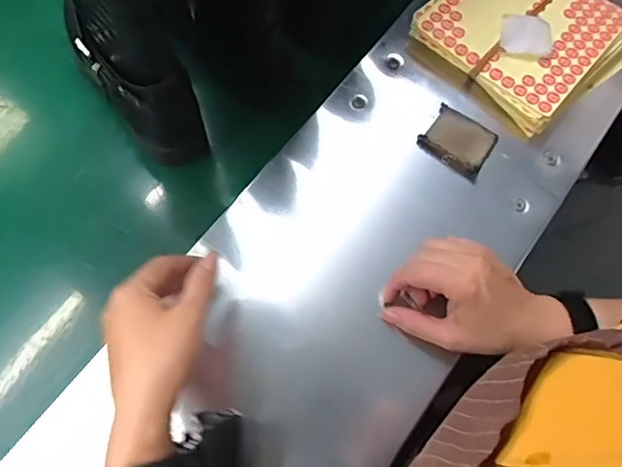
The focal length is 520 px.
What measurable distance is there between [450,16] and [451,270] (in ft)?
0.917

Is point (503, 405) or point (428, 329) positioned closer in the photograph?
point (503, 405)

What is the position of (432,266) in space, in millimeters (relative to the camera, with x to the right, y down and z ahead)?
(97, 26, 415)

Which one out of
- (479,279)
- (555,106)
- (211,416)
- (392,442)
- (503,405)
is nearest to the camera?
(503,405)

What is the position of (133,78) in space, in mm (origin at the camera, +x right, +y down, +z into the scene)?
(-144, -125, 419)

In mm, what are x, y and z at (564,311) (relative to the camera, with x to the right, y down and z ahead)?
(208, 64, 425)

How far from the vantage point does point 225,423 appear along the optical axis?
0.349m

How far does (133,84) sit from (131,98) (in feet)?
0.065

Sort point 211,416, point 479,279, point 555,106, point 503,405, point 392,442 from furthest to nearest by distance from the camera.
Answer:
point 392,442 → point 555,106 → point 479,279 → point 211,416 → point 503,405

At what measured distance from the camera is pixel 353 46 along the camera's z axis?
0.538m

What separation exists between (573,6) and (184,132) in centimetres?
42.5

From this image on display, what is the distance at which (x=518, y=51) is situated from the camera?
517 mm

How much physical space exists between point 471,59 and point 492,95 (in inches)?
1.65

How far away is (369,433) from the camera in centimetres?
75.5

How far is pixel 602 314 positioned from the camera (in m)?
0.431

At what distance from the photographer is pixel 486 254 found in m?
0.428

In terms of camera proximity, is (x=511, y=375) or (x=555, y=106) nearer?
(x=511, y=375)

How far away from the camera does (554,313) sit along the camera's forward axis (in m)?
0.421

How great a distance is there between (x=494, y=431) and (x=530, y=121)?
0.338m

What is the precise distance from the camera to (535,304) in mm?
425

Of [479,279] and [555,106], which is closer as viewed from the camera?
[479,279]

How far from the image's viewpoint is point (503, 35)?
1.703 feet

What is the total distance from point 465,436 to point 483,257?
0.163 m
